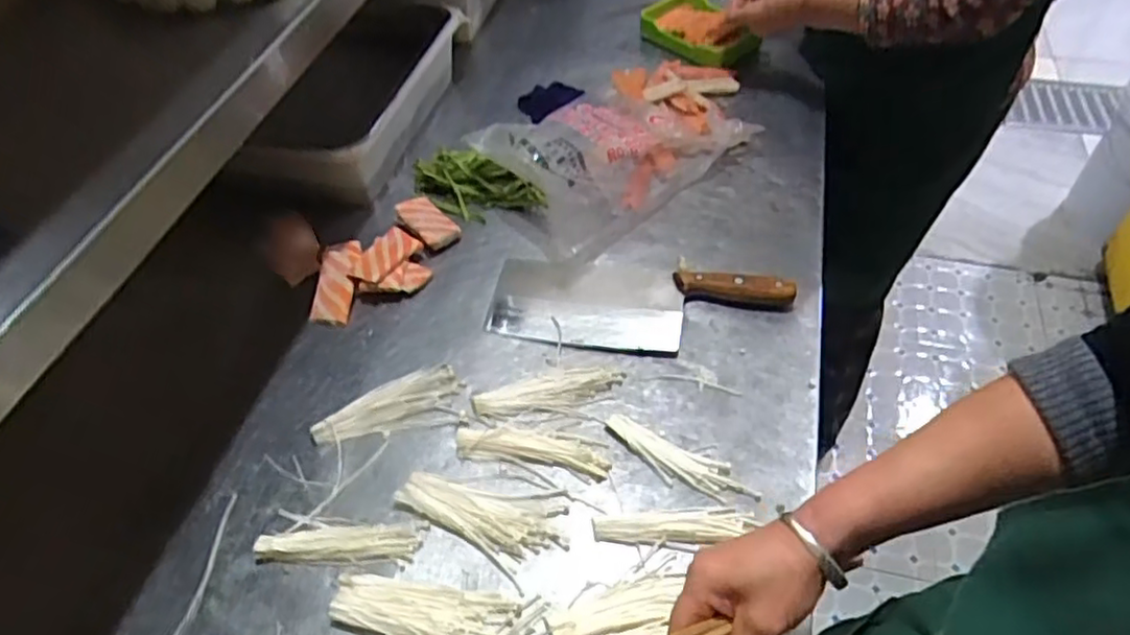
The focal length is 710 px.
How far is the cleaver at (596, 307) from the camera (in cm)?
77.3
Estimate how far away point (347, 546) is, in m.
0.607
